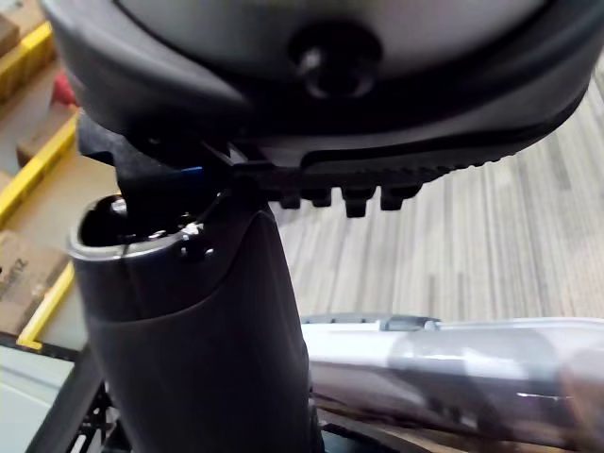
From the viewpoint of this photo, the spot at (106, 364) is 2.8 inches away.
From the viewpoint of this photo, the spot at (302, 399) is 3.6 inches away.
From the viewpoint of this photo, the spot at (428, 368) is 4.9 inches away.
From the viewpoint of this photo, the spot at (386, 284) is 30.2 inches away.
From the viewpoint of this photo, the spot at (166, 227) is 2.5 inches away.
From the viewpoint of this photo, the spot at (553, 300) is 20.6 inches away.
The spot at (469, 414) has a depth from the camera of 4.8 inches.
